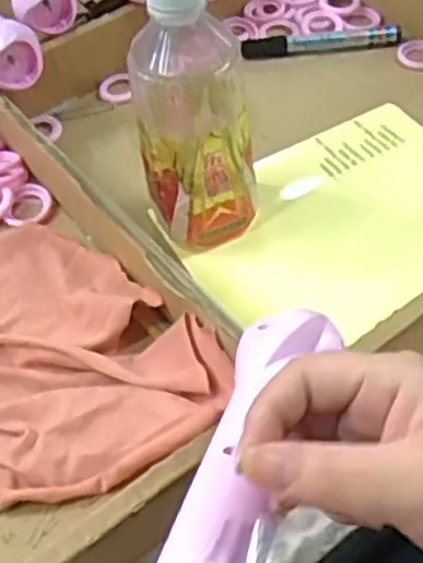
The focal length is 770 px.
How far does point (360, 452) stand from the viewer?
25.5cm

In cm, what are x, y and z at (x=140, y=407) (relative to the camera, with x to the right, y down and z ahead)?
(-3.9, 7.0, 42.5)

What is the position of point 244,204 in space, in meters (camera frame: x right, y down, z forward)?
(0.022, -0.051, 0.506)

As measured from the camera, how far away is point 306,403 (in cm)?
27.2

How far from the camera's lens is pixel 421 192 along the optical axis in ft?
1.761

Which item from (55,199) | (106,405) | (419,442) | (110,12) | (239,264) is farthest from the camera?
(110,12)

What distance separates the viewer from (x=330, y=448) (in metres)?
0.258

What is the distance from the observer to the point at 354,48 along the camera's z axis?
0.653m

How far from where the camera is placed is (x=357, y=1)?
2.250 feet

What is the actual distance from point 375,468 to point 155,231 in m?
0.332

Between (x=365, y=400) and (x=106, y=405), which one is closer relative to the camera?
(x=365, y=400)

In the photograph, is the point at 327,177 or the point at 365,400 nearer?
the point at 365,400

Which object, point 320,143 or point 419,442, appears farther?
point 320,143

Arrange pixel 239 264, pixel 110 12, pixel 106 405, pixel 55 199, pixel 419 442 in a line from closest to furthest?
pixel 419 442, pixel 106 405, pixel 239 264, pixel 55 199, pixel 110 12

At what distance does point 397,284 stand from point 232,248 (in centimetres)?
11.1

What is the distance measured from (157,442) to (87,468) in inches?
1.88

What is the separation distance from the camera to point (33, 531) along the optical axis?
403 millimetres

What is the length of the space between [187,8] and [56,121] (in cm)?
24.4

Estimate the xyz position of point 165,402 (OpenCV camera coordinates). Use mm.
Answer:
(-25, 66, 421)

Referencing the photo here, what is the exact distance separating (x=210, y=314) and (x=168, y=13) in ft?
0.534

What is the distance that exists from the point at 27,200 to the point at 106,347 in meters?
0.152

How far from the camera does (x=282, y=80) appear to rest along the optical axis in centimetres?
62.7

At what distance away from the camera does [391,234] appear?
0.519 m
